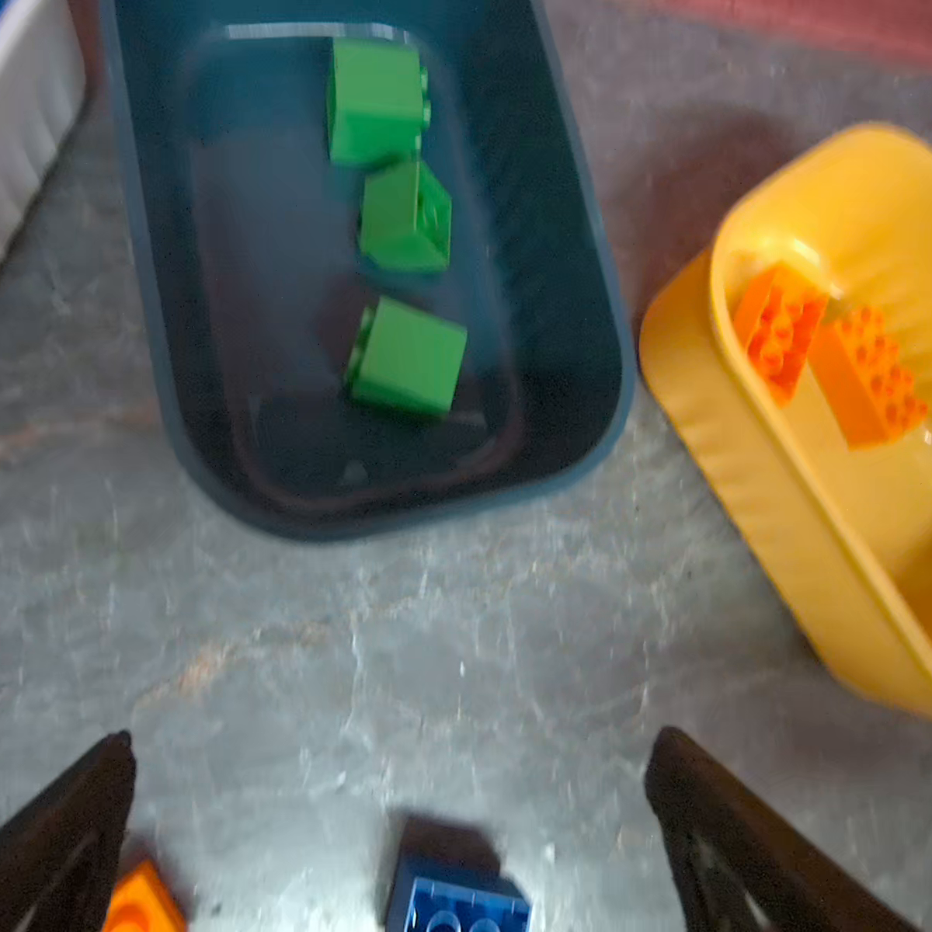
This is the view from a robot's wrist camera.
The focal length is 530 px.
Q: In a right-to-left scan of the image, is the orange brick @ (865, 383) met before or after the midpoint?
A: before
Q: Sweeping a vertical line from the image's left edge toward its right, would it reach the blue brick @ (446, 898) before the orange brick @ (865, 383)?
A: yes
Q: Suppose the image is rotated 180 degrees. Which of the small green plastic brick @ (409, 344) or the blue brick @ (446, 898) would end up nearer the bottom edge?
A: the small green plastic brick
